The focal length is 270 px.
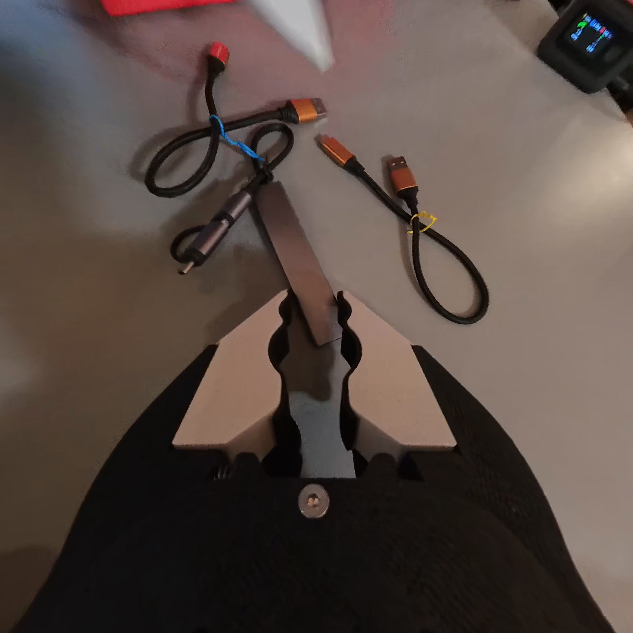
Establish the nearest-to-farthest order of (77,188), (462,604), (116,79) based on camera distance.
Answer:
(462,604) → (77,188) → (116,79)

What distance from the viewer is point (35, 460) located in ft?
0.383

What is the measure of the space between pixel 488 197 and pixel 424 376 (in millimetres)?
194

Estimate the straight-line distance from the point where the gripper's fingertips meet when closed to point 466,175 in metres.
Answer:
0.162

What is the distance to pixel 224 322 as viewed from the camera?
14.7 cm

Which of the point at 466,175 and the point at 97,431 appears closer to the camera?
the point at 97,431

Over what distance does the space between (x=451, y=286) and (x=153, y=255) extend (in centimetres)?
18.6

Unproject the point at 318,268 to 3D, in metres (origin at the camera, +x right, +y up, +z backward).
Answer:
(0.001, 0.029, -0.159)

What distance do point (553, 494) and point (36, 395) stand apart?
27.7 cm

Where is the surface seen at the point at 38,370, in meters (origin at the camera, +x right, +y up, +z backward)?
(-0.132, -0.026, -0.126)

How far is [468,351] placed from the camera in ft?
0.553

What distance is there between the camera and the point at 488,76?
246 mm

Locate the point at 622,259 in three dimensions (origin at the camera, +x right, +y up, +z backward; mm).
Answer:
(246, 46, -213)

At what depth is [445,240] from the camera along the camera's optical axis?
18.2 centimetres

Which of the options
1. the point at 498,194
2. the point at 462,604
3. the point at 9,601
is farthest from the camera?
the point at 498,194

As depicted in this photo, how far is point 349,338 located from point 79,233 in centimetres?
15.9

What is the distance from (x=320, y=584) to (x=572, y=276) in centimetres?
26.0

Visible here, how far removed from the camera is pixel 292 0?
0.078m

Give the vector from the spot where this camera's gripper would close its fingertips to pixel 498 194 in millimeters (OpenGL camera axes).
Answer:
(143, 83, -56)

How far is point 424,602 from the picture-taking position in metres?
0.039

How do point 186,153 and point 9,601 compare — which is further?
point 186,153

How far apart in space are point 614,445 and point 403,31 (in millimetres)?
366

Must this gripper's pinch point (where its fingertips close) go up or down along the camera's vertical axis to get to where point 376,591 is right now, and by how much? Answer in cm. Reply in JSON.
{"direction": "down", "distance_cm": 5.5}

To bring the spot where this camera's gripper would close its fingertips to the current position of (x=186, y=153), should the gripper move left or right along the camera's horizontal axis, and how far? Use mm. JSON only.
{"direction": "left", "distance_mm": 83}

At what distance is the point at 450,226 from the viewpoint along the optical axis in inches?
7.57

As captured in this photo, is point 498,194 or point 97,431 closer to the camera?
point 97,431

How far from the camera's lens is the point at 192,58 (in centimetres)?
19.1
